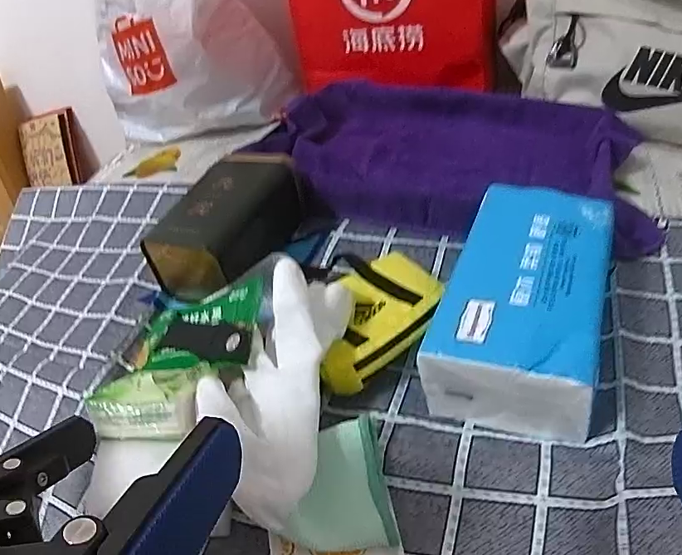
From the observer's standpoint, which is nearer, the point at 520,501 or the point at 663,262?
the point at 520,501

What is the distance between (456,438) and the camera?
0.26 meters

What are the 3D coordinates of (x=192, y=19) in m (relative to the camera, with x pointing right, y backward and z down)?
(-0.179, -0.501, -0.279)

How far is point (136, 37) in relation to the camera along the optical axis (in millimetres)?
522

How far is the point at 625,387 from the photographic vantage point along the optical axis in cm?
25.3

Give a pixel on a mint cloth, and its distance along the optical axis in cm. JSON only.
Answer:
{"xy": [347, 488], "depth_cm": 23.9}

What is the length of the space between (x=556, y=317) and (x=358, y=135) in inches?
14.49

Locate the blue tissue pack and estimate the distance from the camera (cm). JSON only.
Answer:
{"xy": [521, 310], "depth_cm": 24.5}

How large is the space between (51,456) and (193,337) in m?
0.16

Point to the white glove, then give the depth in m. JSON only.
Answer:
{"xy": [289, 376], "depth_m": 0.267}

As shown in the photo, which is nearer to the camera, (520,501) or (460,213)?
(520,501)

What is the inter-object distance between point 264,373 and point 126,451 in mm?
95

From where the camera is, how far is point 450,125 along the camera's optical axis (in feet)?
1.73

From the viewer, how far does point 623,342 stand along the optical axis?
27.8 cm

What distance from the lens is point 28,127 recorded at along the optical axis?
2.914ft

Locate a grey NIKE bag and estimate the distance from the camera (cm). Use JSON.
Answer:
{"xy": [662, 69], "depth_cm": 40.7}

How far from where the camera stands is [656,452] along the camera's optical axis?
215mm

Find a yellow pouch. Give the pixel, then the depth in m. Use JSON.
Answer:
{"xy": [384, 318], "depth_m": 0.313}

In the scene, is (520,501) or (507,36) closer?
(520,501)

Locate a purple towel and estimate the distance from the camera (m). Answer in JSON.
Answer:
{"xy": [463, 152], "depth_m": 0.479}

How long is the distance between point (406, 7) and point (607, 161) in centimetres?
28.0

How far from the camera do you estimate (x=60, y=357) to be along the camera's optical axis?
1.227 ft

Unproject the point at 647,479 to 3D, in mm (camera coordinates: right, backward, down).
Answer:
(146, -205, 103)
